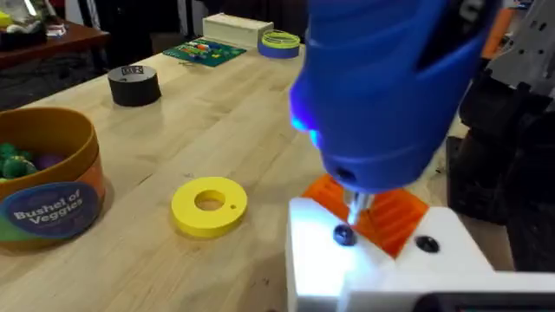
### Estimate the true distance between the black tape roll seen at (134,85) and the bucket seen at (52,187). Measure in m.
0.324

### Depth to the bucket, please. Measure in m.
0.282

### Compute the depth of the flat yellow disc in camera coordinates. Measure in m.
0.385

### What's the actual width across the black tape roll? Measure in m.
0.082

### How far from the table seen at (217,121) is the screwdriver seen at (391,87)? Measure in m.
0.488

